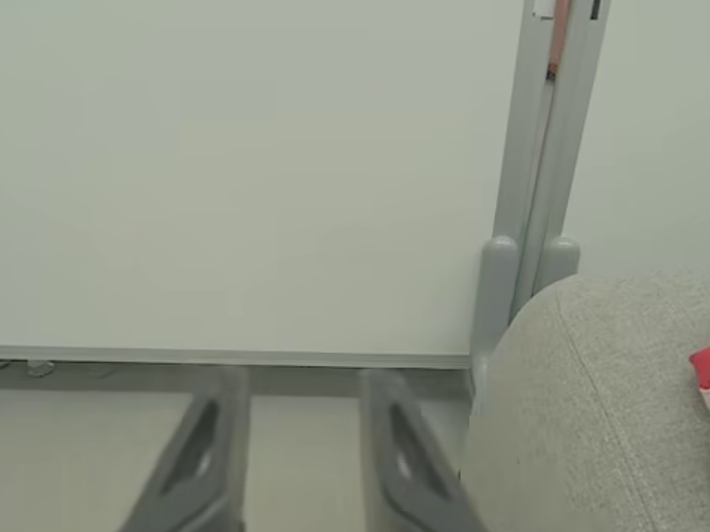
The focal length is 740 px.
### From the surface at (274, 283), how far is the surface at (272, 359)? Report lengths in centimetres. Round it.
About 11 cm, straight-line.

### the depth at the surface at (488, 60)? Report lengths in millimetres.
769 mm, roughly.

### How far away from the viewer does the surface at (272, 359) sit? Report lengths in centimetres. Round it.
90 cm from the camera.

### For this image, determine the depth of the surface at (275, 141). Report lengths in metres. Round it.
0.79 m, roughly.

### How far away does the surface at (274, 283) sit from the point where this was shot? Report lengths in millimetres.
It's 861 mm away.

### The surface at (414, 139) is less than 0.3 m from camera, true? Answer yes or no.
No

